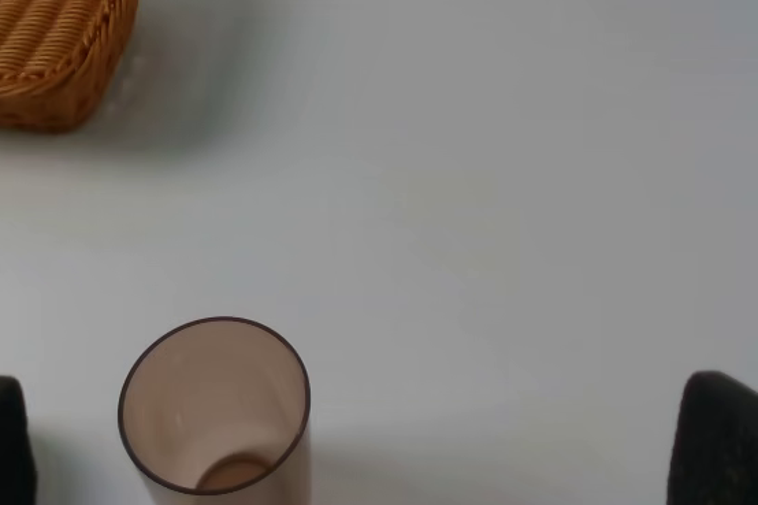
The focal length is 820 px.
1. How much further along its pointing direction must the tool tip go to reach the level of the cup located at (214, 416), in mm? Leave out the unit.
191
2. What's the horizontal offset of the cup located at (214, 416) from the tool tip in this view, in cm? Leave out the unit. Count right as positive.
-4.8
